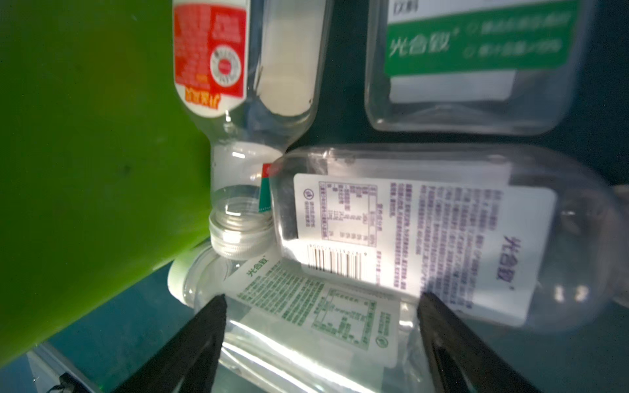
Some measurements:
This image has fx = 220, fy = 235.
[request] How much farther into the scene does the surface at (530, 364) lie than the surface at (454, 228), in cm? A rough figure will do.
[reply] 4 centimeters
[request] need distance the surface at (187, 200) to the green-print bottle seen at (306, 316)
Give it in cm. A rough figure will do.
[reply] 8 centimeters
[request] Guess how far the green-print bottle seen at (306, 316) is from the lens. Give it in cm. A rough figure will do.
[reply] 10 centimeters
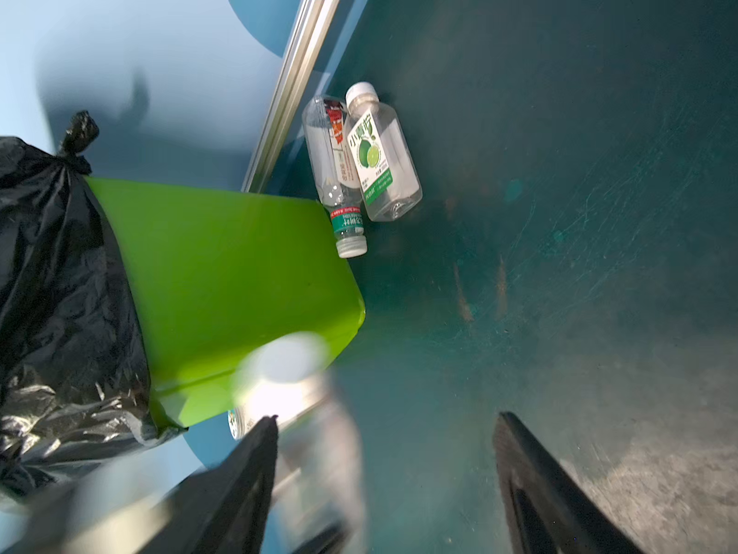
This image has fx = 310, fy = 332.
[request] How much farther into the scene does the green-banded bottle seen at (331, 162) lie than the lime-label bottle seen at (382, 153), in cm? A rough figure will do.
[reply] 7 centimeters
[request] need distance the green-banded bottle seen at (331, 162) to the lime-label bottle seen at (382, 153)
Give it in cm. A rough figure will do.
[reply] 9 centimeters
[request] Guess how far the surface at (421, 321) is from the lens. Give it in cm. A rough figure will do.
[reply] 37 centimeters
